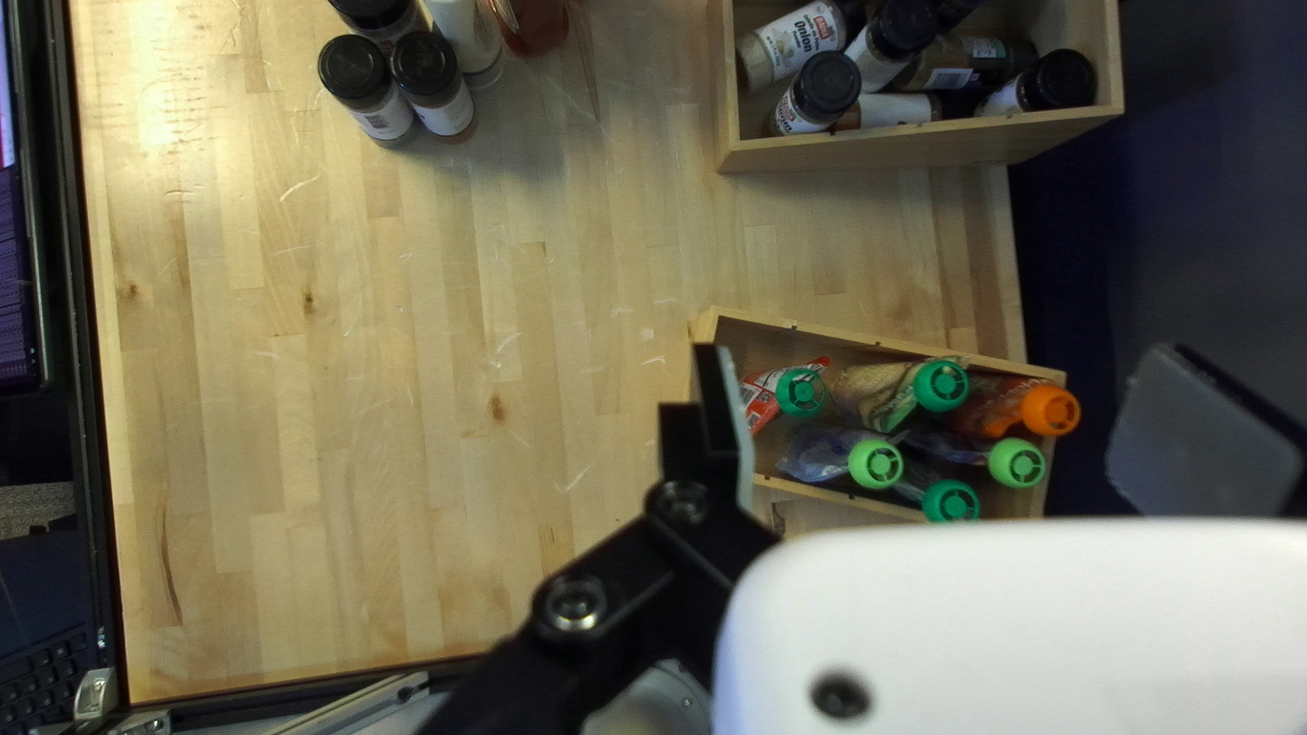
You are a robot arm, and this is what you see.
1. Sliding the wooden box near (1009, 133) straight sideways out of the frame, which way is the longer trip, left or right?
Left.
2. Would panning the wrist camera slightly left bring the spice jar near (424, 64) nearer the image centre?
Yes.
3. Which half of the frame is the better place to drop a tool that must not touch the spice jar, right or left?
Right.
